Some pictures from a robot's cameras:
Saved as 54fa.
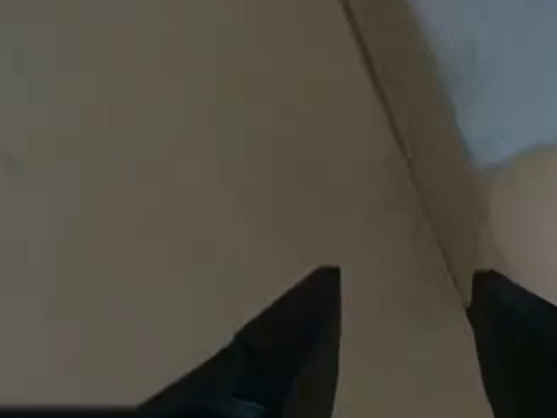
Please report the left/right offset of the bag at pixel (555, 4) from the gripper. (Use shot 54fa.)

I'd say 88 millimetres to the right.

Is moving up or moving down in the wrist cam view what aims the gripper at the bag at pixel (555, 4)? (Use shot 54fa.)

Needs to go up.

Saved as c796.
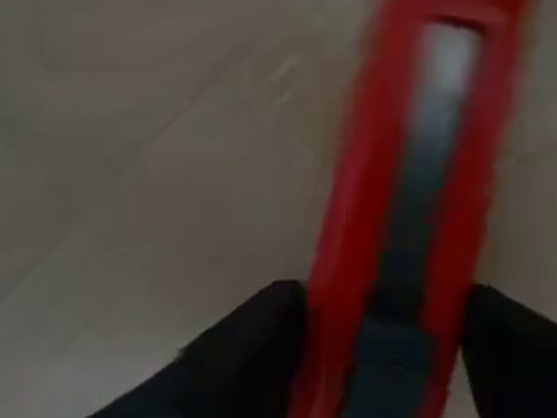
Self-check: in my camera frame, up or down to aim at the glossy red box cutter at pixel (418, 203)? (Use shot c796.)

In the picture, up.

